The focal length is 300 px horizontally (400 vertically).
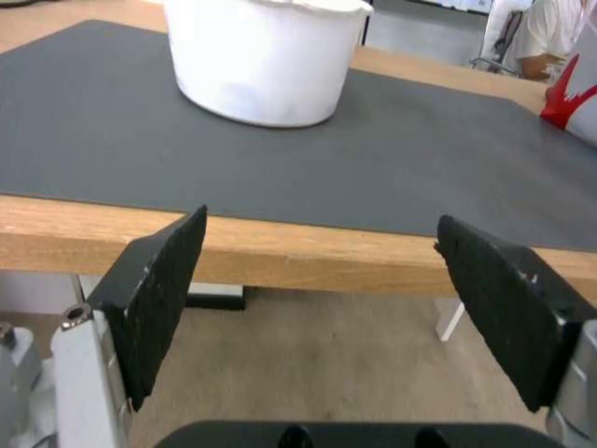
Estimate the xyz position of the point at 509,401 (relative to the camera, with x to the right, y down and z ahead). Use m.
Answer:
(0.784, 0.488, 1.114)

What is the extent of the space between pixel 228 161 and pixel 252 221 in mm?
65

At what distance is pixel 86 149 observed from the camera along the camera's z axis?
0.754 feet

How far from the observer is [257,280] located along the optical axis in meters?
0.200

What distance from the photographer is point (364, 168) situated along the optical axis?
292 mm

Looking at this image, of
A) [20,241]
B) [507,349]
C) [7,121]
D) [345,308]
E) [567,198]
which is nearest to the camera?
[507,349]

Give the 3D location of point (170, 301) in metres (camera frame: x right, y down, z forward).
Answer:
(-0.041, 0.018, 0.098)

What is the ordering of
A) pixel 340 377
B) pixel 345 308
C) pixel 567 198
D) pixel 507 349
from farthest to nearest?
1. pixel 345 308
2. pixel 340 377
3. pixel 567 198
4. pixel 507 349

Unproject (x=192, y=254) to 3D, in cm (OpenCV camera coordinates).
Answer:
(-4.0, 0.8, 11.4)

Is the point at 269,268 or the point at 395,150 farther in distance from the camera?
the point at 395,150

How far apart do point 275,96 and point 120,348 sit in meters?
0.247

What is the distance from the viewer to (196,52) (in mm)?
276

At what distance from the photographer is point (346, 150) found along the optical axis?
310 millimetres

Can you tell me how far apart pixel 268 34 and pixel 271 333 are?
967 mm

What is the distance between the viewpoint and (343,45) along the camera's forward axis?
302 mm

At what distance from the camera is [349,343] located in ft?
3.791

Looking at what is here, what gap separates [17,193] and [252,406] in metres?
0.868

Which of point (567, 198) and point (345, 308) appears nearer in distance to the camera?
point (567, 198)

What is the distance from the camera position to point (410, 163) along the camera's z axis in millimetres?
317

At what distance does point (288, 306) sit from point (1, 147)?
1071 millimetres

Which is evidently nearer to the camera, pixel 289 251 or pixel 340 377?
pixel 289 251

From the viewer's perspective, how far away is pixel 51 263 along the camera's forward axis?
0.580 ft

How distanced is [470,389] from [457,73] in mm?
870
